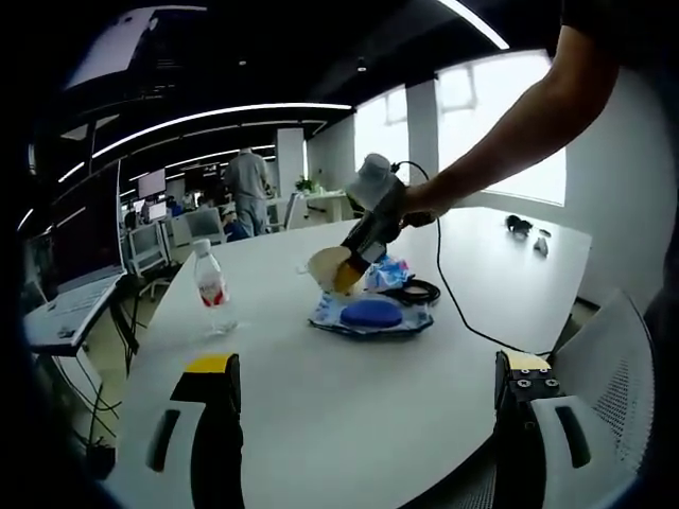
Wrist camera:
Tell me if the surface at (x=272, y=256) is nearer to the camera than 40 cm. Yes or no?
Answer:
No
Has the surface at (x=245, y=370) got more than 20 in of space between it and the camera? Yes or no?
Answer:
No
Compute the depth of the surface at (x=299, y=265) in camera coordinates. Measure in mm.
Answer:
Approximately 671 mm
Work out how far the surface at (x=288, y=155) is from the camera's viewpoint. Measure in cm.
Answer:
Approximately 516.1 cm
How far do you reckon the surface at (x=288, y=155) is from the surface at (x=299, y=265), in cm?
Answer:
Approximately 553.4 cm
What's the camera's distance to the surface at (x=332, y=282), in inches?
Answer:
Approximately 13.0 in
